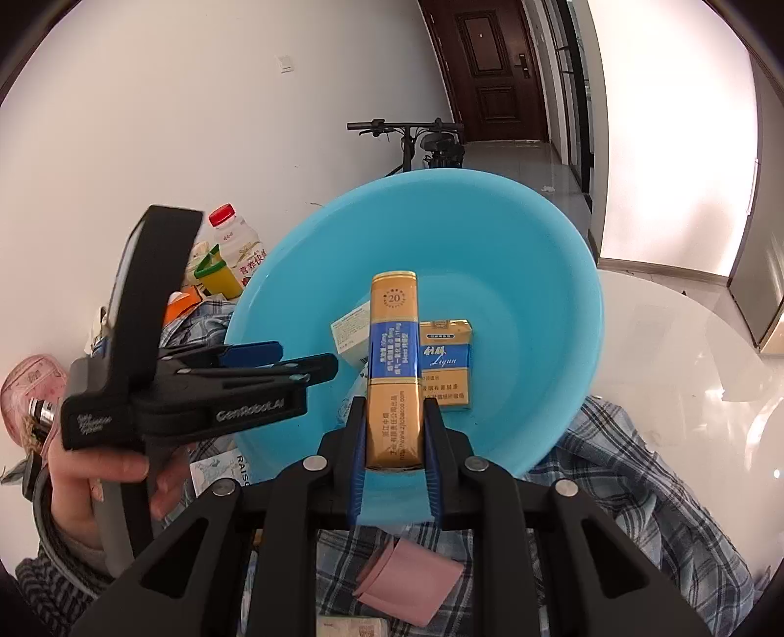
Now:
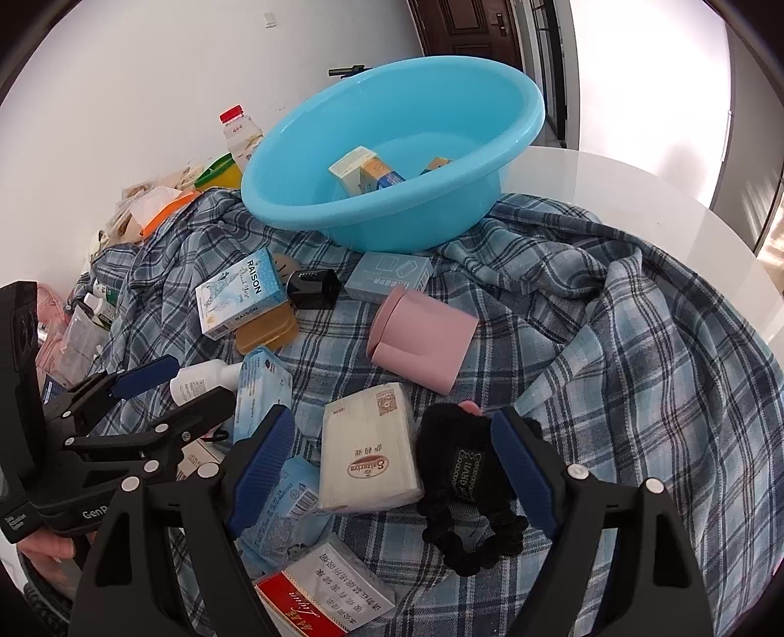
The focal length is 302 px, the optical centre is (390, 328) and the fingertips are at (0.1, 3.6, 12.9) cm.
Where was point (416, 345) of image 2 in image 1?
[399, 594]
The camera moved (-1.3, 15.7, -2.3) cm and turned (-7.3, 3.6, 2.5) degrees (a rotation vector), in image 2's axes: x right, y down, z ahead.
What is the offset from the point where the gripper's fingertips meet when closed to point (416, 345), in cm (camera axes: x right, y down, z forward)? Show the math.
Match in image 1: (399, 594)
Lens distortion: too large to triangulate
Depth ≈ 19.7 cm
Right of the camera = (x - centre x) × depth / focal length = (416 - 390) × 19.7 / 302 = 1.7 cm
Down from the camera = (y - centre y) × depth / focal length = (345 - 328) × 19.7 / 302 = 1.1 cm
From the fingertips = (right, down, depth) - fingertips = (1.7, 1.1, 19.7) - (0.1, 3.6, 12.9) = (1.6, -2.5, 6.8) cm
Between the fingers? no
